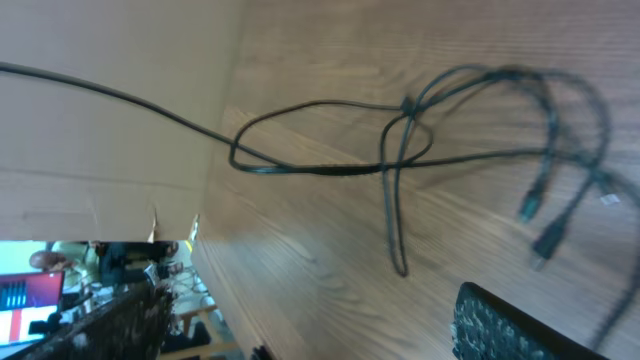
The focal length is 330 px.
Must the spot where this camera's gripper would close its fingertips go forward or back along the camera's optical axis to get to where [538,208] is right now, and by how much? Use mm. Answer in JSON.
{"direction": "forward", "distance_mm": 177}

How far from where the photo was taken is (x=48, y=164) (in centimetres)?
63.7

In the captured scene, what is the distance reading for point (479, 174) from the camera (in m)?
0.312

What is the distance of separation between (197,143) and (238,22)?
12.03 inches

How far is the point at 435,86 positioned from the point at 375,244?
197mm

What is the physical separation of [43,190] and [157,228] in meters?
0.243

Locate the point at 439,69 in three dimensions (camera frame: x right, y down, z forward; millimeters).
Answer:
(135, -120, 358)

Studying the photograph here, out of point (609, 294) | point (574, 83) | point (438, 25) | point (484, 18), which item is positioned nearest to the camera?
point (609, 294)

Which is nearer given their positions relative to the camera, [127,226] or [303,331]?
[303,331]

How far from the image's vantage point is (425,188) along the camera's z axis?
1.164ft

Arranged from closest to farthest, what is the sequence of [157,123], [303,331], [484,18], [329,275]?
[484,18]
[329,275]
[303,331]
[157,123]

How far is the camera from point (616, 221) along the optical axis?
23.4 centimetres

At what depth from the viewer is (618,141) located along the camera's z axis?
0.238 m

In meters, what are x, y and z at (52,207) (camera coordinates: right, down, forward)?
(-0.545, 0.061, 0.662)

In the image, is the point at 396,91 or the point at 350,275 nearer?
the point at 396,91

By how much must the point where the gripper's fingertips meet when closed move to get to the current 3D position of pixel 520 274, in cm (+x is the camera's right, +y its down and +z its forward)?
(17.5, 4.8, 18.2)

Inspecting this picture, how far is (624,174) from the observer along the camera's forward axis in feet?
0.766

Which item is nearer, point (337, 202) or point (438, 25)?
point (438, 25)

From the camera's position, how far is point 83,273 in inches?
109.63

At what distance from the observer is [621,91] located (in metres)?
0.240

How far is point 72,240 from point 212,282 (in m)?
0.314

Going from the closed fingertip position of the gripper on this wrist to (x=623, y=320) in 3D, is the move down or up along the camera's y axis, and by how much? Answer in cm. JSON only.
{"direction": "down", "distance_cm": 6.5}

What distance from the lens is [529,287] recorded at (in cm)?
27.0

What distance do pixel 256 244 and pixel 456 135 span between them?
1.372 ft

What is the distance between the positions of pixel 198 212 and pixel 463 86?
2.377 feet

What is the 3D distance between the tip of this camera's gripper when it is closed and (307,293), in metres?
0.416

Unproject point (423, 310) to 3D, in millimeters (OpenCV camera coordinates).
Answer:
(112, 140, 342)
